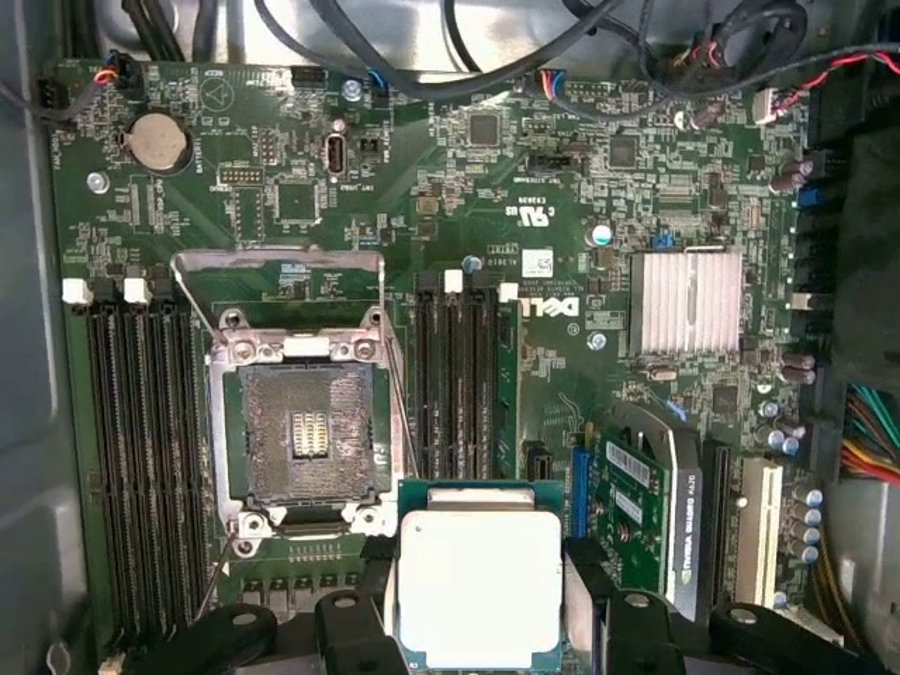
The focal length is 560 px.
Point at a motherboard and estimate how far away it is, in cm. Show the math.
Location: (342, 288)
Opposite edges: (70, 361), (789, 318)
Apparent span = sqrt((789 - 70)^2 + (361 - 318)^2) = 720 px
True span: about 30.2 cm
Distance = focal length * true span / apparent span = 560 * 30.2 / 720 = 23.5 cm
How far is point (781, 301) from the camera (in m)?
0.248
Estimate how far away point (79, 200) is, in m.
0.207
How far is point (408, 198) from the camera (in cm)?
22.3
